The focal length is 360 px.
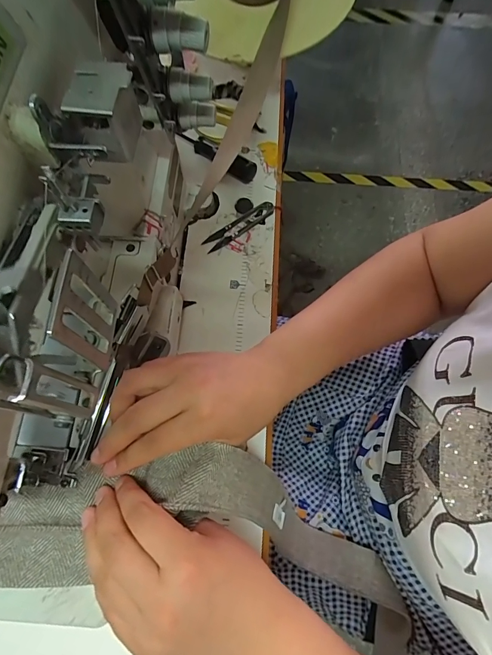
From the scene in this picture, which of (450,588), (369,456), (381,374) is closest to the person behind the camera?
(450,588)

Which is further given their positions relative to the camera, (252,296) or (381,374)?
(381,374)

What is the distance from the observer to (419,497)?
0.28 m

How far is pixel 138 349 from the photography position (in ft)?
1.11

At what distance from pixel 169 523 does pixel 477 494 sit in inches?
8.07

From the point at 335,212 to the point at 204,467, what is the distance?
127.3 cm

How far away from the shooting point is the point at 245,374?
0.28 meters

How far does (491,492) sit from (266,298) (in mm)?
270

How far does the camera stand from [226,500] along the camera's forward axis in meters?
0.27

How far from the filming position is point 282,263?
129.2cm

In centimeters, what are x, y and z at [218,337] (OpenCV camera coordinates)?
(-3.1, 1.1, 40.6)

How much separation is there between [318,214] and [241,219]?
3.118ft

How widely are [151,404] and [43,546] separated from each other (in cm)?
12.6

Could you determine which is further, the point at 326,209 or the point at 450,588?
the point at 326,209

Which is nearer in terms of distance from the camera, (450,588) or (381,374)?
(450,588)

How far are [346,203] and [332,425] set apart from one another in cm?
105.8

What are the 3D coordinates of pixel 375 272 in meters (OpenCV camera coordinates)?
(0.127, -0.054, 0.351)

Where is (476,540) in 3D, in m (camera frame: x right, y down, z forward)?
(0.151, 0.139, 0.233)

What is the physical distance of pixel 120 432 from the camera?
0.827ft

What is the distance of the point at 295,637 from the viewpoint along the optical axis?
0.22 meters

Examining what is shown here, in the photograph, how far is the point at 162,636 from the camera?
0.20 meters

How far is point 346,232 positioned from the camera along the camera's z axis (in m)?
1.32

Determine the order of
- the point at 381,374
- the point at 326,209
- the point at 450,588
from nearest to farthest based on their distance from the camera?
the point at 450,588 → the point at 381,374 → the point at 326,209
